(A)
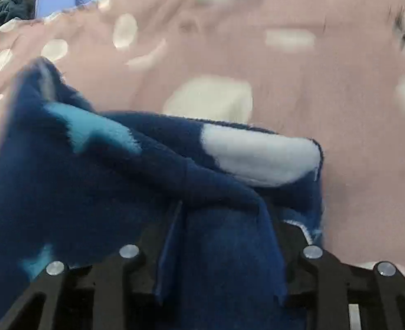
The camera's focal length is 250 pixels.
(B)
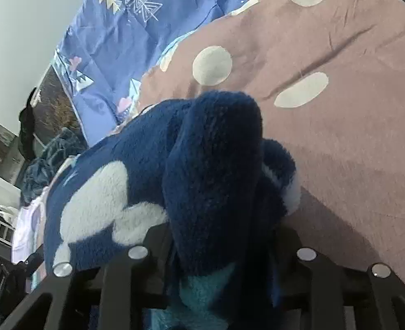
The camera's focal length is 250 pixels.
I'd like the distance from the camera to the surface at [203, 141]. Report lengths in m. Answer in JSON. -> {"answer_m": 0.073}
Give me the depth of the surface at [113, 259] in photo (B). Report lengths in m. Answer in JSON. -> {"answer_m": 0.078}
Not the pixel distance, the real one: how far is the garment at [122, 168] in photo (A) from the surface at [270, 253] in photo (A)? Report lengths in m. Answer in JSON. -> {"answer_m": 0.071}
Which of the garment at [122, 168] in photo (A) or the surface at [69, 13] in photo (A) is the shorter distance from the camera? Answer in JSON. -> {"answer": "garment at [122, 168] in photo (A)"}
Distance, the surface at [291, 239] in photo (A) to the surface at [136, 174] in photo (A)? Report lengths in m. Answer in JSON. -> {"answer_m": 0.069}
